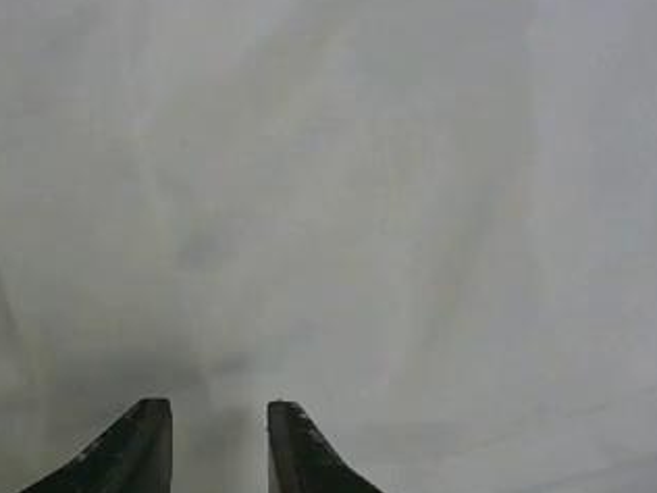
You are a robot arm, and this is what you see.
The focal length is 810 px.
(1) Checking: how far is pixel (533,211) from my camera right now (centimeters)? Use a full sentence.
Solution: Seen from the camera, pixel (533,211) lies at a depth of 19.9 centimeters.
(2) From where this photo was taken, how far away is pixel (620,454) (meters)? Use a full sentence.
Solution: The range from the camera to pixel (620,454) is 0.210 meters.
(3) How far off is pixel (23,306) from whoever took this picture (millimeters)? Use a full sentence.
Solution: The estimated depth of pixel (23,306) from the camera is 165 millimeters.
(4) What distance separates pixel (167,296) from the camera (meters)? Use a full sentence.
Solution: From where the picture was taken, pixel (167,296) is about 0.174 meters away.
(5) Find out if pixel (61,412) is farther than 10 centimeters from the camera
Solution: yes
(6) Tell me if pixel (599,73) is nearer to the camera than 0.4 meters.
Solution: yes
